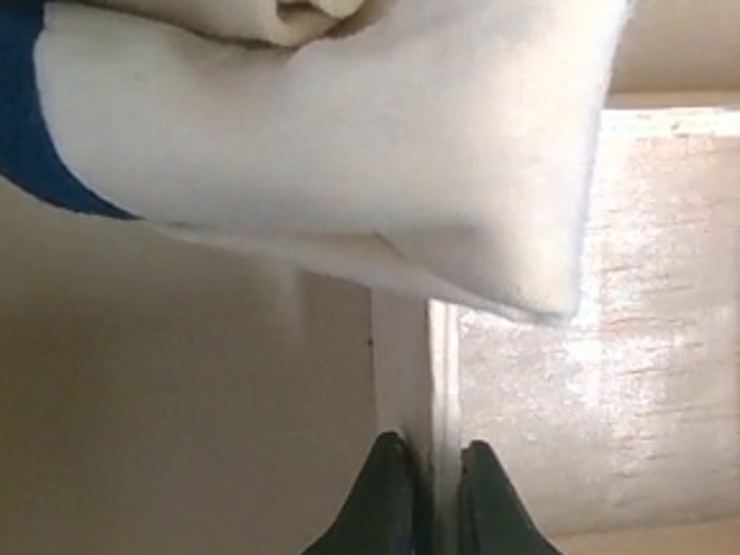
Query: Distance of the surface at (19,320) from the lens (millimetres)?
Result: about 171 millimetres
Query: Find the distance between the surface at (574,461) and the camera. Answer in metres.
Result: about 0.188 metres
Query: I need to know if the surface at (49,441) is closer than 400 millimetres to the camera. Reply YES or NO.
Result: YES
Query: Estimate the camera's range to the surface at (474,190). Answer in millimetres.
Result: about 95 millimetres
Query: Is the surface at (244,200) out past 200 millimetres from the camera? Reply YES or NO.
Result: NO
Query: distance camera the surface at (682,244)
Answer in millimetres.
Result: about 184 millimetres
